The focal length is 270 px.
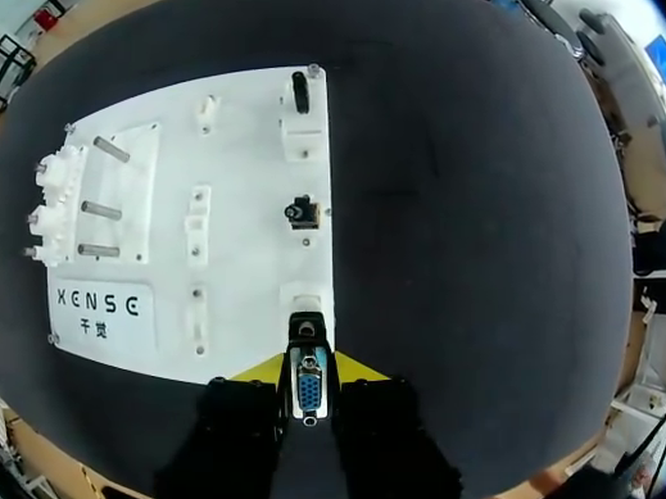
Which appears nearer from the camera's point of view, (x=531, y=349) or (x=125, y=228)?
(x=125, y=228)

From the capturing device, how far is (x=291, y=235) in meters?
0.181

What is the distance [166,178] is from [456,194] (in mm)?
230

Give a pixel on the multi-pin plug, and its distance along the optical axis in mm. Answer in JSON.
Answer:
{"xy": [308, 397], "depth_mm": 97}

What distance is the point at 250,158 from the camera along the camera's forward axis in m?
0.183

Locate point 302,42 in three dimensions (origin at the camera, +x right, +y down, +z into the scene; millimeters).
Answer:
(-27, -198, 203)

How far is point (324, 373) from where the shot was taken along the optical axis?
3.89 inches

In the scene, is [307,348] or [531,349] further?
[531,349]

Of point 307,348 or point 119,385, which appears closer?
point 307,348

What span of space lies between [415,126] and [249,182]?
14.0 cm

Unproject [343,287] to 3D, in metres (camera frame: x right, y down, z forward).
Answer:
(0.007, 0.027, 0.189)

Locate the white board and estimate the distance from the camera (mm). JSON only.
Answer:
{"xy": [248, 293], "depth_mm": 177}

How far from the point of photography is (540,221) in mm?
204

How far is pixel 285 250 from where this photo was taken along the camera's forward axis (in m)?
0.180

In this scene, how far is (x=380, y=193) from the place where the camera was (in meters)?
0.197

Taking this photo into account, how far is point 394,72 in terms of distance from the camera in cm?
20.6

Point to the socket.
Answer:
(307, 300)

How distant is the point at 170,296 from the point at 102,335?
89 mm

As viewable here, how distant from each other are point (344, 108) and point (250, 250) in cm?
13.5

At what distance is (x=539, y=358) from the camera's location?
19.5cm
